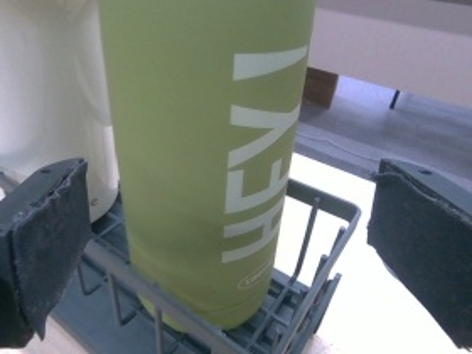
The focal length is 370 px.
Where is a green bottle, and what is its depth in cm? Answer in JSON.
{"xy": [208, 9], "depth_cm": 9.1}
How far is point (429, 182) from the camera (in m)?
0.081
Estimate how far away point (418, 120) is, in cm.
189.3
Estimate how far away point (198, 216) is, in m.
0.126
